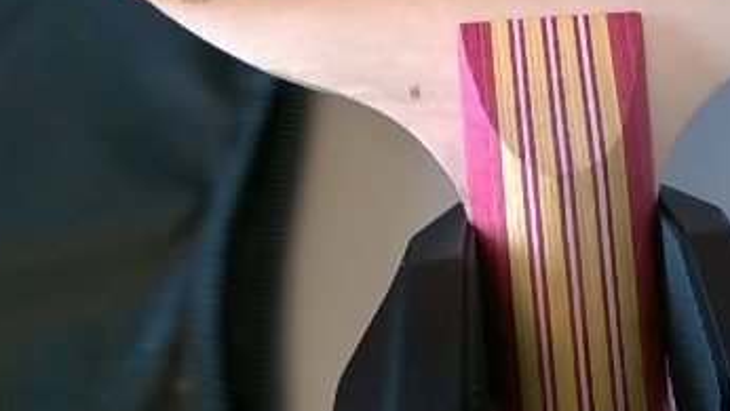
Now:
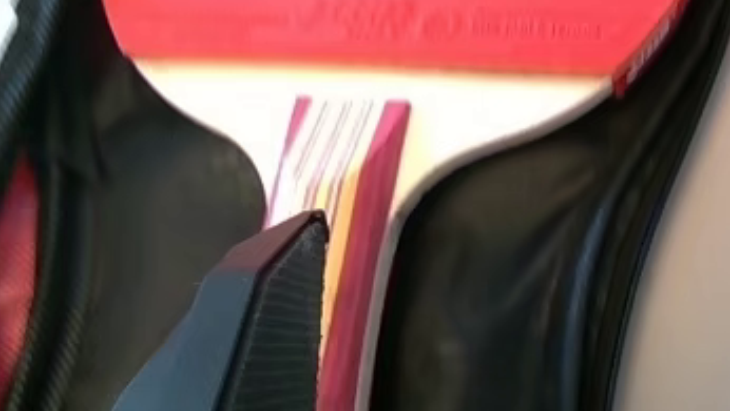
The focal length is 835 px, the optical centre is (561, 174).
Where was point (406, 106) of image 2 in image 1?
moved
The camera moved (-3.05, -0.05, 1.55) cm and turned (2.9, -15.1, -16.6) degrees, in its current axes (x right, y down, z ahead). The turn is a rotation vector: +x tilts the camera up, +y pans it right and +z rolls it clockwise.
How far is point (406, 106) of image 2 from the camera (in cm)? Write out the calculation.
Same point in image 1: it moved, so can't triangulate
Estimated depth ≈ 17.8 cm
